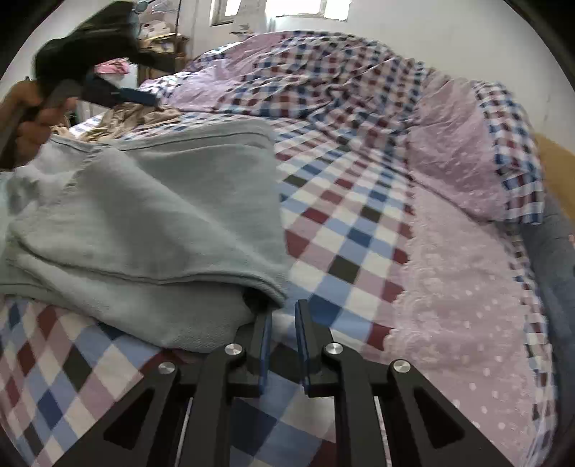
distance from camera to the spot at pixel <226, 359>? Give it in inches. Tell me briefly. That's 2.7 inches.
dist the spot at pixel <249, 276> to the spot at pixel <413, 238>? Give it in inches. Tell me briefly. Estimated: 8.0 inches.
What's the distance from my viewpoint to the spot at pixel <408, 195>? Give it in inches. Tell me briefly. The camera is 11.6 inches from the spot at pixel <408, 195>.
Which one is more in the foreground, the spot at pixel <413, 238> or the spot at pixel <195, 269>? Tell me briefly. The spot at pixel <195, 269>.
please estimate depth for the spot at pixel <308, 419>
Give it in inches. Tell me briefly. The spot at pixel <308, 419> sits about 3.5 inches away.
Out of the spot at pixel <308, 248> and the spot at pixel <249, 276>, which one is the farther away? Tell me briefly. I think the spot at pixel <308, 248>.
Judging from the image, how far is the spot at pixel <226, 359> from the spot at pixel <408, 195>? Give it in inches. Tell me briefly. Estimated: 13.1 inches.
